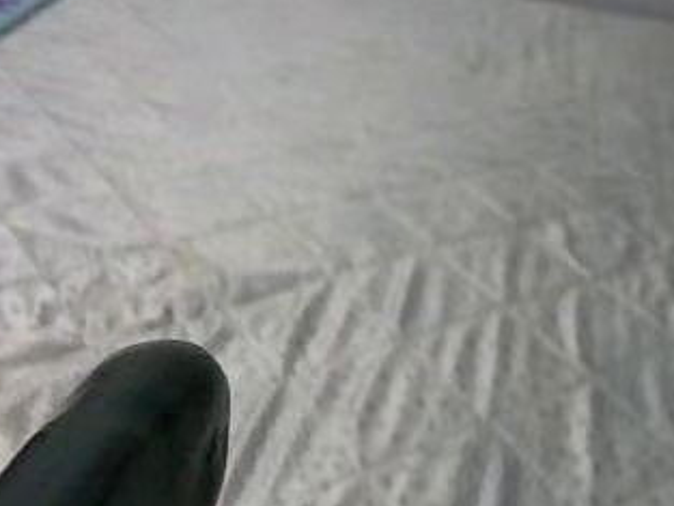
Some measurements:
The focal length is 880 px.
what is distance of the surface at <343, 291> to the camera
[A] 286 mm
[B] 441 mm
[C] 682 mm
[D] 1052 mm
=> C
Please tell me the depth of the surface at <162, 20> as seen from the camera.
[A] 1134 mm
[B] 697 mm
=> A
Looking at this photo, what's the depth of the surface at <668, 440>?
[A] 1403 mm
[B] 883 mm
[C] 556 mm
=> C
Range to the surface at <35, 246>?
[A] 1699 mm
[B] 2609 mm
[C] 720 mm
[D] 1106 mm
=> C
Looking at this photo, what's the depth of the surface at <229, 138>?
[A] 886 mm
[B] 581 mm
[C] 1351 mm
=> A
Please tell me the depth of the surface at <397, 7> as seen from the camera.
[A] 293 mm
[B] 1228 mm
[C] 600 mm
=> B
